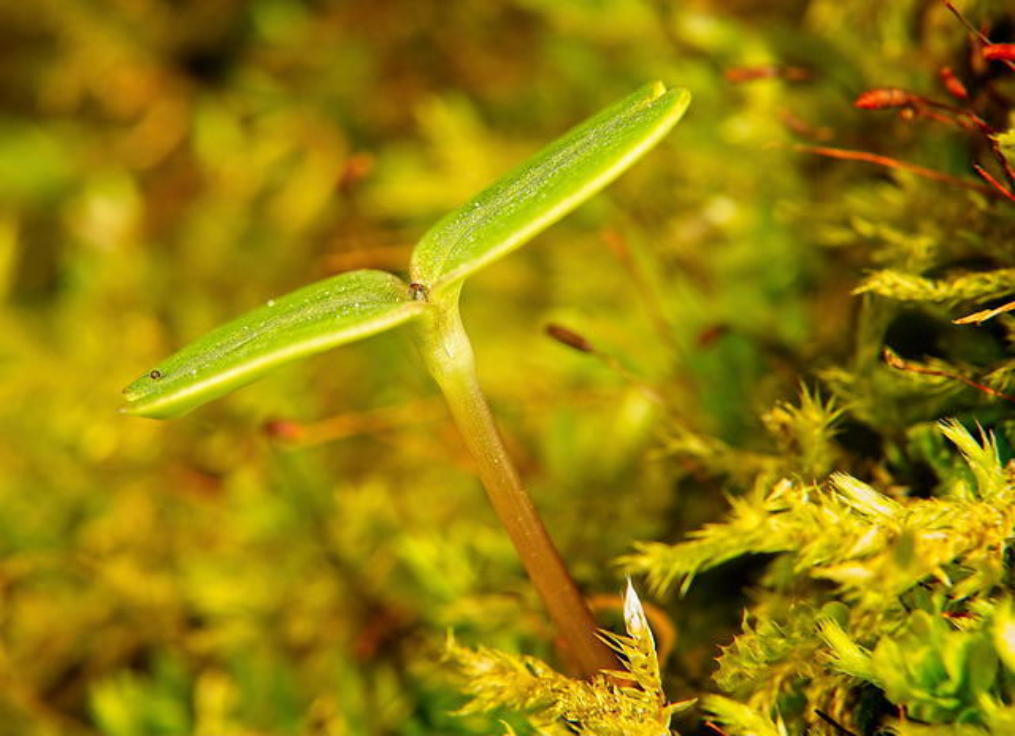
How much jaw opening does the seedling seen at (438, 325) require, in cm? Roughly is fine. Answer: About 2 cm across.
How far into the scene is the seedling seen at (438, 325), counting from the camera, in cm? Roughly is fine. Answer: That's 4 cm.
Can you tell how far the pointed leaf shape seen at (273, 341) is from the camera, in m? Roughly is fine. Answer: Roughly 0.04 m.
